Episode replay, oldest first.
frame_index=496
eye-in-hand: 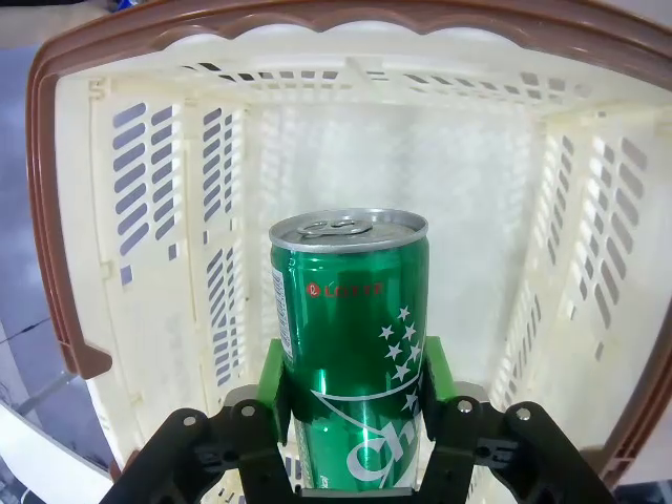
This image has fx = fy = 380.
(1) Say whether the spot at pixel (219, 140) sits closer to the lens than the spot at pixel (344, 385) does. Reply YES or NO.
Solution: NO
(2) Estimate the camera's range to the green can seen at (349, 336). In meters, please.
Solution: around 0.109 metres
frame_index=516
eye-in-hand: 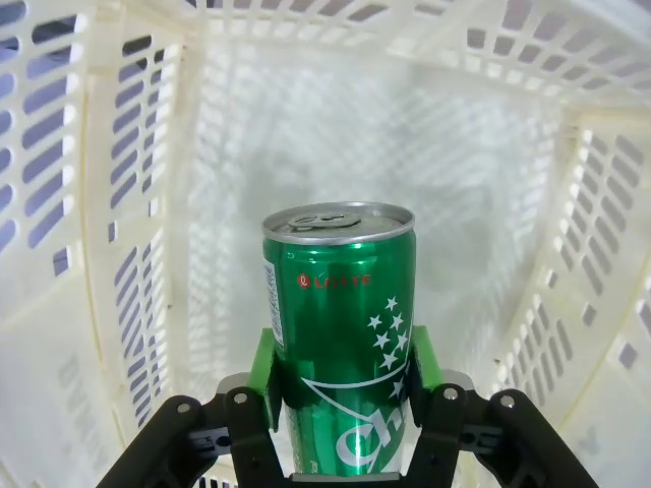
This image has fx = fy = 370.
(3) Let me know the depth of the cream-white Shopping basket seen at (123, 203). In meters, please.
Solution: around 0.154 metres
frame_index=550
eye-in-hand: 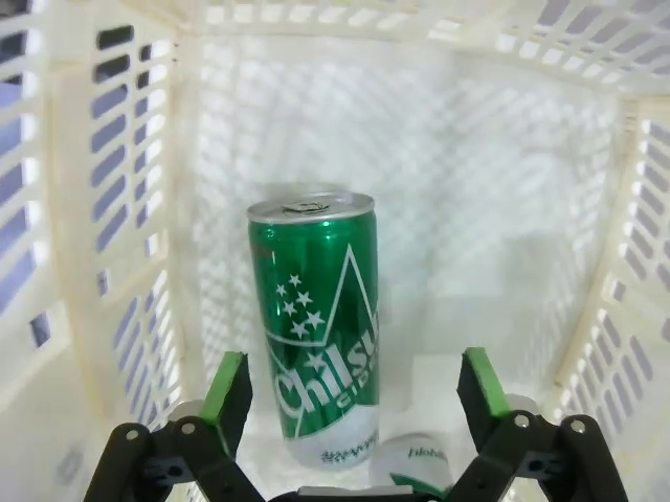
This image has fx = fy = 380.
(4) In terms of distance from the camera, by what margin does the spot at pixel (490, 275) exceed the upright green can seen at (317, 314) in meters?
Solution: around 0.051 metres
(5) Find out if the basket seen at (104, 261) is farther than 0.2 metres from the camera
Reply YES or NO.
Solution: NO
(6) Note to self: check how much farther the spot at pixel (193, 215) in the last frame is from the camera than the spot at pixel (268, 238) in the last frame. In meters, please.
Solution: around 0.047 metres
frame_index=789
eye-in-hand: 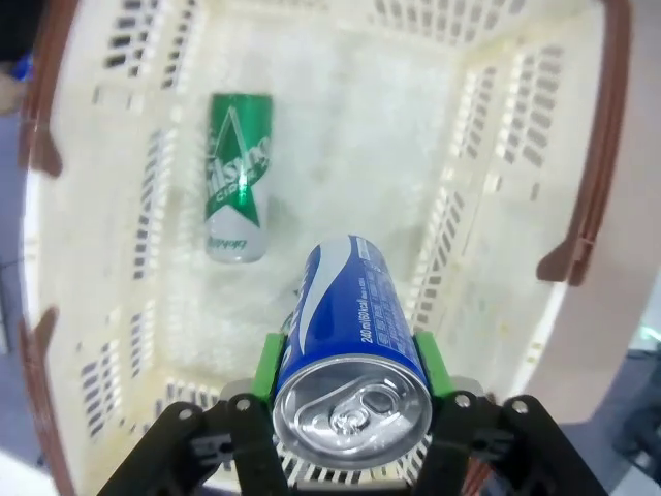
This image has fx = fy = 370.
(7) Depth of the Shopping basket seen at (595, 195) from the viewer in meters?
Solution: around 0.129 metres
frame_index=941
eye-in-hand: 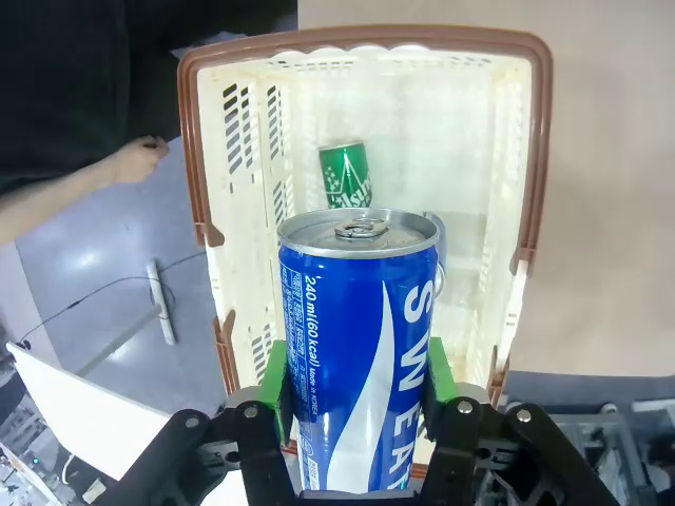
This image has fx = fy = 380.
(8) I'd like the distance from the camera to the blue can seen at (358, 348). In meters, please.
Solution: around 0.108 metres
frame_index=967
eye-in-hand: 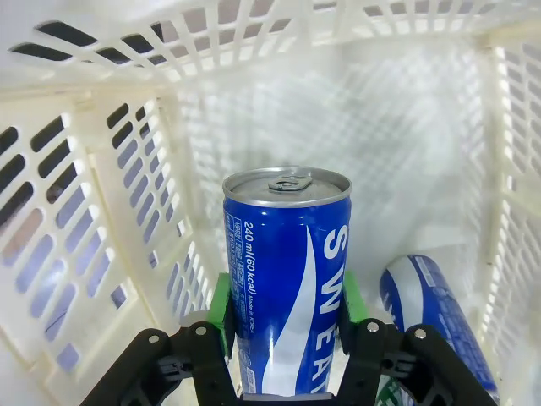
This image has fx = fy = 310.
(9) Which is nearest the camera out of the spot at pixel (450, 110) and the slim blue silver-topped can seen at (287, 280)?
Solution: the slim blue silver-topped can seen at (287, 280)
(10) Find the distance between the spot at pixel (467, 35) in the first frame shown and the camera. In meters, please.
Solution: around 0.079 metres
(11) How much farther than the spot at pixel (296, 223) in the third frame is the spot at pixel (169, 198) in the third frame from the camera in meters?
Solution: around 0.040 metres
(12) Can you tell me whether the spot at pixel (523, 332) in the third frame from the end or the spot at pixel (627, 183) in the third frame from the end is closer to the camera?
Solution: the spot at pixel (523, 332) in the third frame from the end
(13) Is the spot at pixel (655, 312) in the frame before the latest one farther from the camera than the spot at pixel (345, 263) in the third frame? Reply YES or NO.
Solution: YES
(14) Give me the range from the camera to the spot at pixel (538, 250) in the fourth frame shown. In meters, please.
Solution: around 0.163 metres
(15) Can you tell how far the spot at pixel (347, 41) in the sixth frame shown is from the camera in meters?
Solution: around 0.169 metres
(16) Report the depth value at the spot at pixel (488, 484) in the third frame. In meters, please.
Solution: around 0.069 metres
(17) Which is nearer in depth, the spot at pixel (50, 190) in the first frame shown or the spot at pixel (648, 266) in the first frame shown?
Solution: the spot at pixel (648, 266) in the first frame shown
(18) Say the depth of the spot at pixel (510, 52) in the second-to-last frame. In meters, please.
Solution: around 0.181 metres
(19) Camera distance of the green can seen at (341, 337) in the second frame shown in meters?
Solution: around 0.110 metres
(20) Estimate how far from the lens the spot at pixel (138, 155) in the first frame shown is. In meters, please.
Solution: around 0.179 metres
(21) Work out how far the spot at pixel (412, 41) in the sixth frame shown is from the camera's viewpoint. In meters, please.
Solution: around 0.163 metres
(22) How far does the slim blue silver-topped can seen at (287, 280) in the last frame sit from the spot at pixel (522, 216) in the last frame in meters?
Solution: around 0.165 metres
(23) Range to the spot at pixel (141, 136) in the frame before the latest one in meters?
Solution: around 0.665 metres
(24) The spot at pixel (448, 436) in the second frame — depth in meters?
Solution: around 0.082 metres
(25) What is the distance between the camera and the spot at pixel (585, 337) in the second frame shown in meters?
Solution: around 0.149 metres
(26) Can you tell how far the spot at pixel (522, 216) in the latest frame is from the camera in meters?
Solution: around 0.151 metres
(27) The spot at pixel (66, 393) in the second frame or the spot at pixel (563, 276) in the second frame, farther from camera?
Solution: the spot at pixel (563, 276) in the second frame
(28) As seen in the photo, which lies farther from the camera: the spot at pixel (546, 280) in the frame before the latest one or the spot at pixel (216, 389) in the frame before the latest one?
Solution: the spot at pixel (216, 389) in the frame before the latest one
